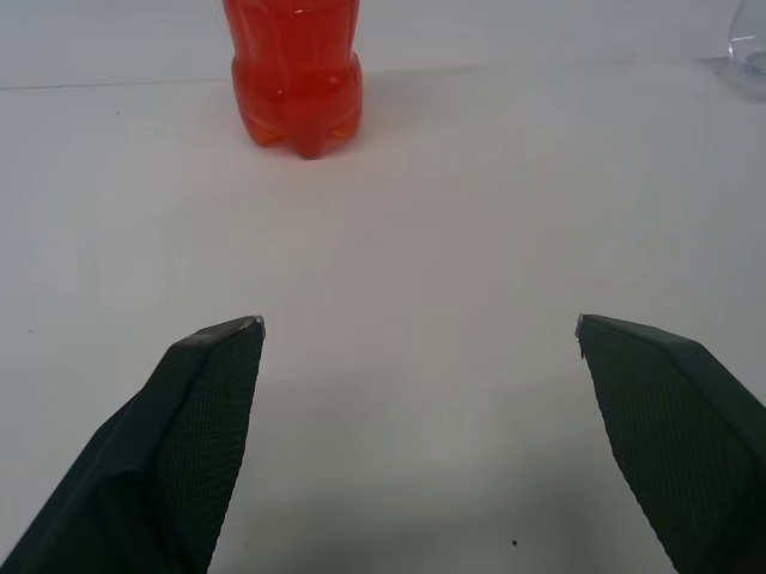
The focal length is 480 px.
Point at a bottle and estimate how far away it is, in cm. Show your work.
Location: (296, 71)
Endpoints: (232, 78), (360, 78)
Size in the image = 360 - 232 = 128 px
Physical size ≈ 5.6 cm
Distance from the camera = focal length × physical size / size in the image = 480 × 5.6 / 128 = 21.0 cm
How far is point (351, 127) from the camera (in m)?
0.223
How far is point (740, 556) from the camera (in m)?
0.061
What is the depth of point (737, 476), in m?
0.060
